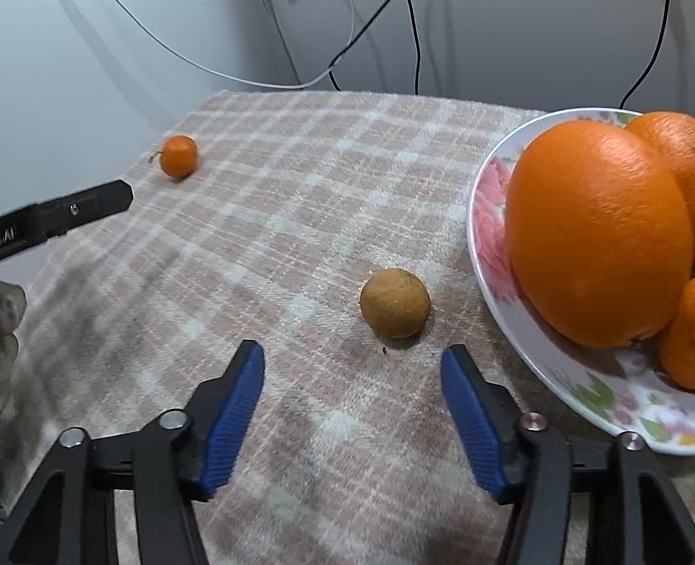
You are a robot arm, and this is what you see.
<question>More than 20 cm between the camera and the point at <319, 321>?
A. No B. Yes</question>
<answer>A</answer>
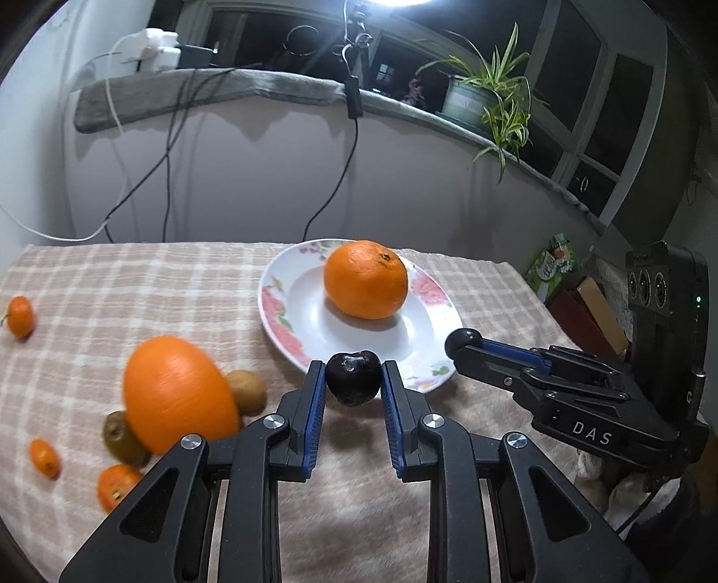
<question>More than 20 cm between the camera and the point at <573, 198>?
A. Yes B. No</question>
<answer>A</answer>
